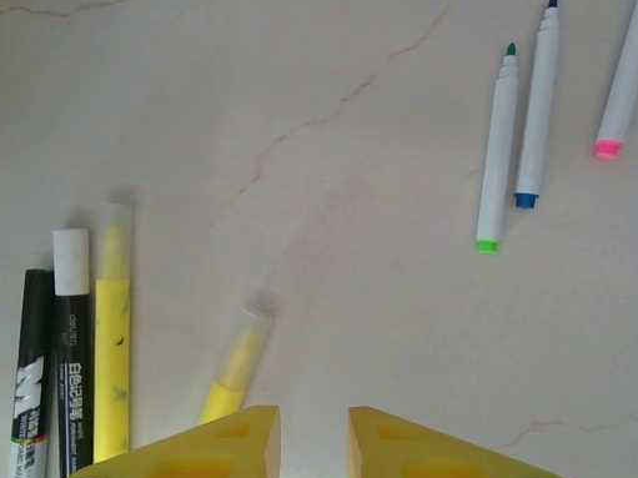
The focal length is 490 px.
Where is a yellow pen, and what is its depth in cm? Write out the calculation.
Location: (234, 372)
Endpoints: (224, 362), (253, 374)
Size in pixels = √((253 − 224)² + (374 − 362)²) = 31 px
Physical size ≈ 1.5 cm
Depth = focal length × physical size / size in pixels = 490 × 1.5 / 31 = 23.7 cm
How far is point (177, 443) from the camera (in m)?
0.074
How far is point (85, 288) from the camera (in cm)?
23.0
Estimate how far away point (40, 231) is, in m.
0.242
